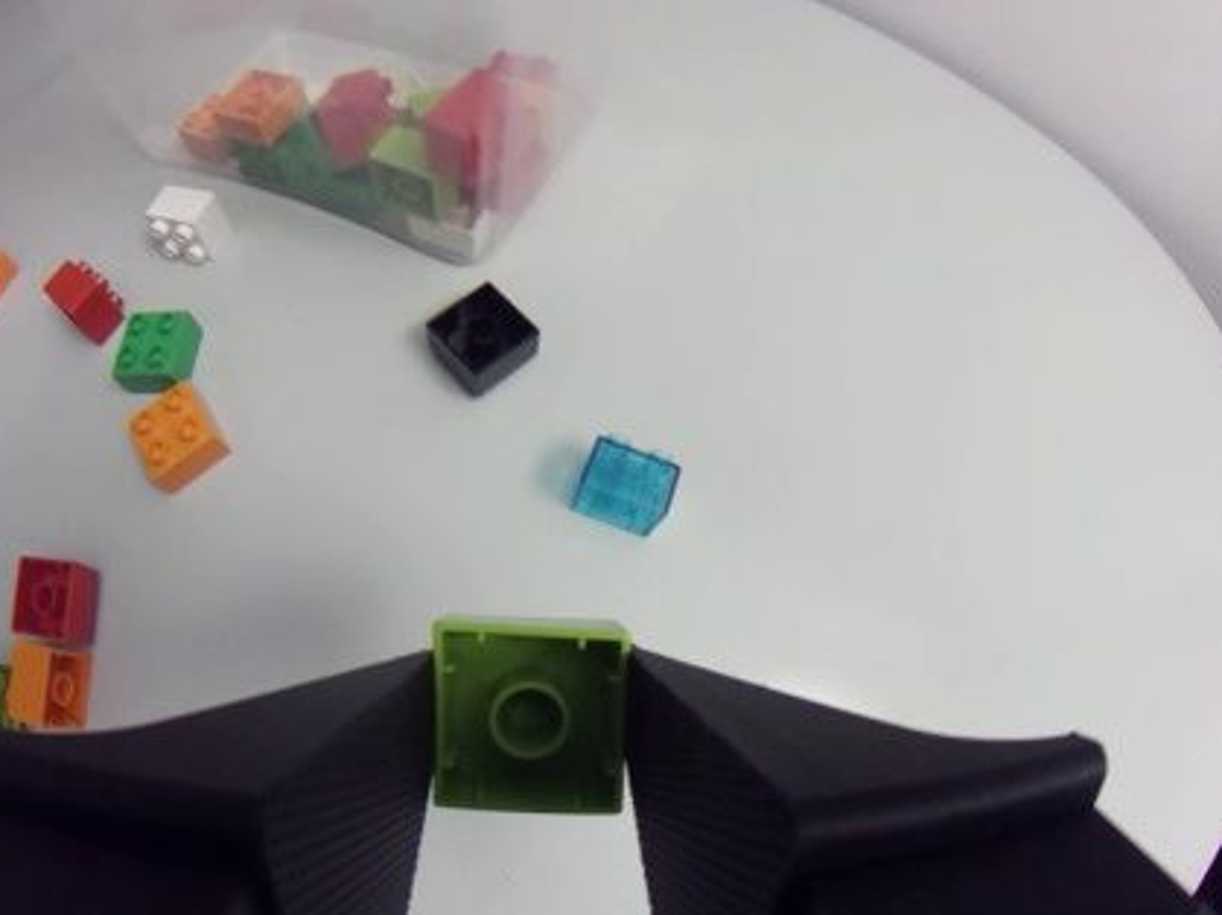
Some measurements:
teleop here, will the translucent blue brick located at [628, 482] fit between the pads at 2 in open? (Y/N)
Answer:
Y
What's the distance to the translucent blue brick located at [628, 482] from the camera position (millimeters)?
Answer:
Roughly 224 mm
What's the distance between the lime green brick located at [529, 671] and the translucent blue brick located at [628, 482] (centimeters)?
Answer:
Roughly 13.3 cm
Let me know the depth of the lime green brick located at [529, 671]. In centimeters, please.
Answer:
Roughly 9.8 cm
